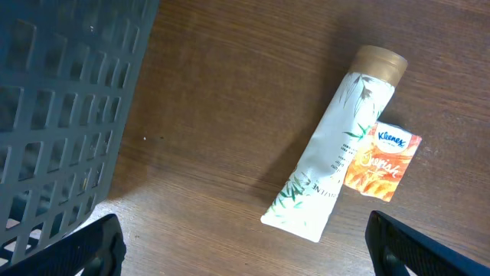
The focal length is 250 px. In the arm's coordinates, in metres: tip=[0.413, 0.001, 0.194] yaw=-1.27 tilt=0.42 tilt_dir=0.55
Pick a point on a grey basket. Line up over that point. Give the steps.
Grey basket: at (73, 41)
Where the gripper would land: (263, 158)
Error right in the picture ≈ -0.129 m
Error up in the picture ≈ 0.097 m
Picture right, in the arm's axes = (cos(yaw), sin(yaw)) = (cos(-1.27), sin(-1.27)) = (0.296, -0.955)
Picture up, in the arm's axes = (-sin(yaw), cos(yaw)) = (0.955, 0.296)
Move = error right × picture right + error up × picture up = -0.129 × (0.296, -0.955) + 0.097 × (0.955, 0.296) = (0.054, 0.152) m
Target = tip + move = (0.413, 0.001) + (0.054, 0.152) = (0.467, 0.153) m
Length of the move = √(0.054² + 0.152²) = 0.161 m
Lined up before the move (within 0.02 m)? 0.161 ≥ 0.02, so no
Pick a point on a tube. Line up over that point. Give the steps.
Tube: at (298, 211)
Where the gripper would land: (263, 158)
Error right in the picture ≈ 0.040 m
Error up in the picture ≈ -0.052 m
Picture right, in the arm's axes = (cos(yaw), sin(yaw)) = (cos(-1.27), sin(-1.27)) = (0.296, -0.955)
Picture up, in the arm's axes = (-sin(yaw), cos(yaw)) = (0.955, 0.296)
Move = error right × picture right + error up × picture up = 0.040 × (0.296, -0.955) + (-0.052) × (0.955, 0.296) = (-0.038, -0.054) m
Target = tip + move = (0.413, 0.001) + (-0.038, -0.054) = (0.375, -0.053) m
Length of the move = √((-0.038)² + (-0.054)²) = 0.066 m
Lined up before the move (within 0.02 m)? 0.066 ≥ 0.02, so no
